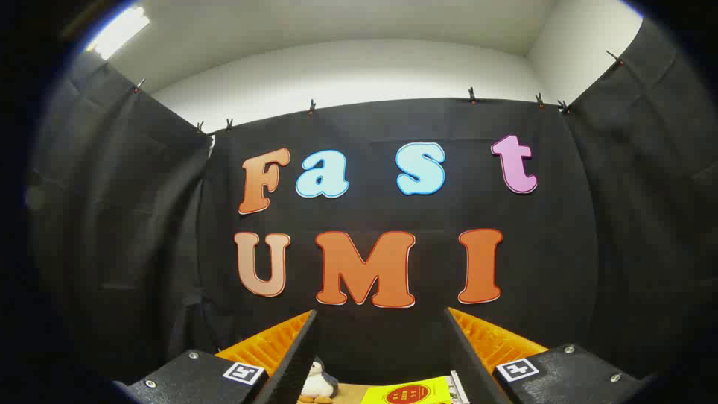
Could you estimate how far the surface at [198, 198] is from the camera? I'd estimate 121.0 cm.
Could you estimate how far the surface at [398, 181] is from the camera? I'd estimate 95.5 cm.
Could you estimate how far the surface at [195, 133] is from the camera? I'd estimate 132.9 cm.
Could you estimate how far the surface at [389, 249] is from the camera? I'd estimate 86.1 cm.
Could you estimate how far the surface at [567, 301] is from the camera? I'd estimate 60.2 cm.
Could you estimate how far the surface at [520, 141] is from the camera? I'd estimate 88.1 cm.
